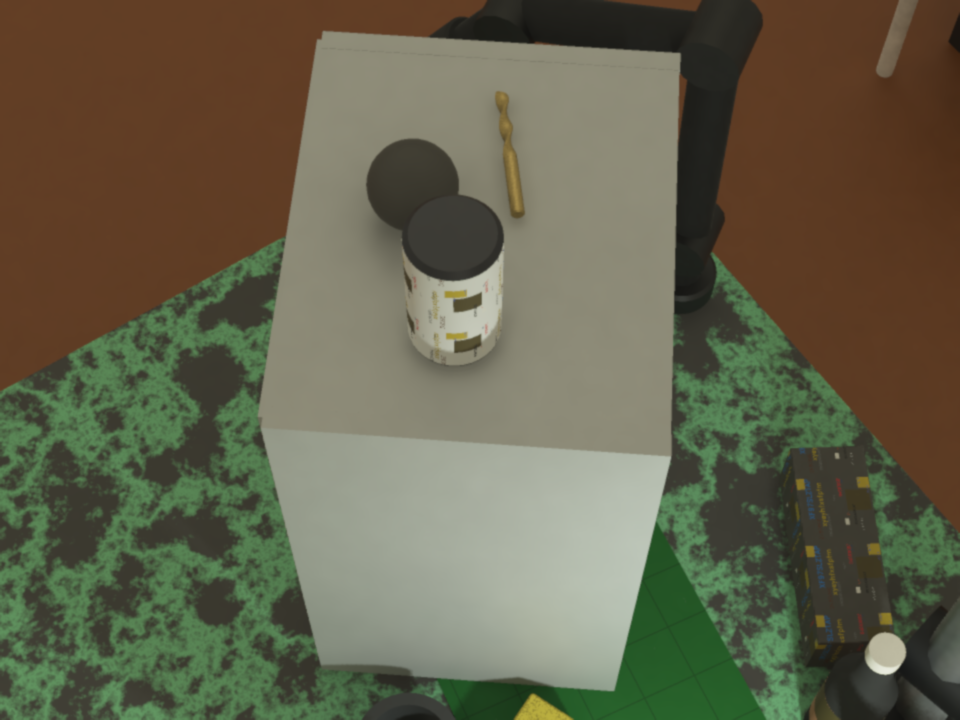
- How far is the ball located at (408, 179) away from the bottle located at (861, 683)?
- 0.60 m
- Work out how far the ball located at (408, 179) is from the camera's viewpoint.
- 1.15 m
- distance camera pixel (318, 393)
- 1.14 m
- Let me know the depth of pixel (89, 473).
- 1.69 m
